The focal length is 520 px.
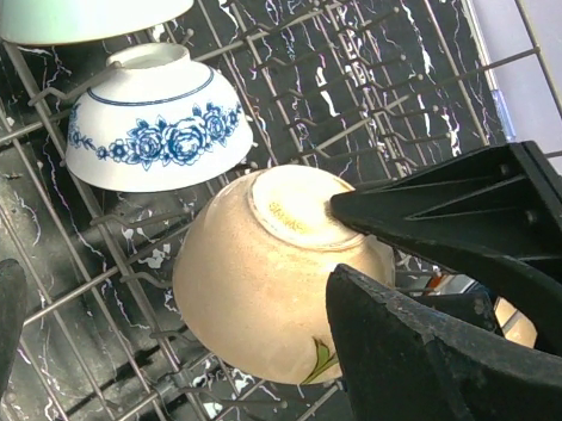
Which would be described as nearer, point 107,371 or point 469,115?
point 107,371

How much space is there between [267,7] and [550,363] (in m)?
0.468

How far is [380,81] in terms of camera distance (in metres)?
0.588

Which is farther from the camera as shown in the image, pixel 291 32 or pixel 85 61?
pixel 291 32

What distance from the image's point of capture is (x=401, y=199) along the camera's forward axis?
24.3 centimetres

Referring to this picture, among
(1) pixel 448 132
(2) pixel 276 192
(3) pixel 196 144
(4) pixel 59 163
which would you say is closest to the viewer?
(2) pixel 276 192

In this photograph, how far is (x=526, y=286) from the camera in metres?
0.195

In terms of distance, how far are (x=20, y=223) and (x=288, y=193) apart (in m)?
0.197

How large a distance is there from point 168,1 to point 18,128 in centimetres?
14.6

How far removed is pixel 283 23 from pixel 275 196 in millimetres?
309

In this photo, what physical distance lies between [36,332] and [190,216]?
0.490ft

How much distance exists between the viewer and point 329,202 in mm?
249

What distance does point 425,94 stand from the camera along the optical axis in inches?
25.05

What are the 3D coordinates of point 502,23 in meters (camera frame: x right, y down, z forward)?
(0.284, -0.245, 0.734)

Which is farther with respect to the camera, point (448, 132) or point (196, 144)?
point (448, 132)

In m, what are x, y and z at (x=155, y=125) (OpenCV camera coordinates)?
(-0.066, -0.045, 0.265)

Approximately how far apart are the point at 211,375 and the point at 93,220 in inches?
6.16

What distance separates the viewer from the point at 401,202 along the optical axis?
242mm

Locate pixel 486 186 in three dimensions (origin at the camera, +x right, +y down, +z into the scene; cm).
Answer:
(8.2, -1.0, 22.8)

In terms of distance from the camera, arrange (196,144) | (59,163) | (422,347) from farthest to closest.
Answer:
(59,163) → (196,144) → (422,347)

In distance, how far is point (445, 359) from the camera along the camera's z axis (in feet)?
0.295

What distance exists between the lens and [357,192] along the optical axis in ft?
0.829

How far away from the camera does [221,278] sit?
0.235 m
